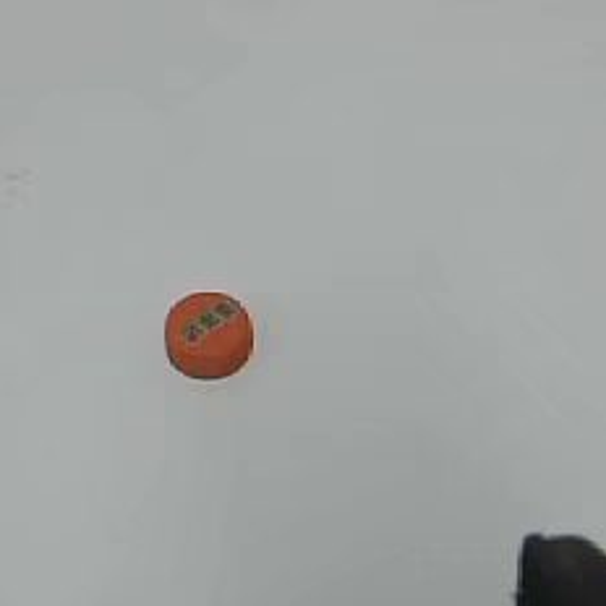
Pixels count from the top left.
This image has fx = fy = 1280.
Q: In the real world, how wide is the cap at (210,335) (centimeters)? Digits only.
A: 3
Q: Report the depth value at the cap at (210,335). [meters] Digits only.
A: 0.41
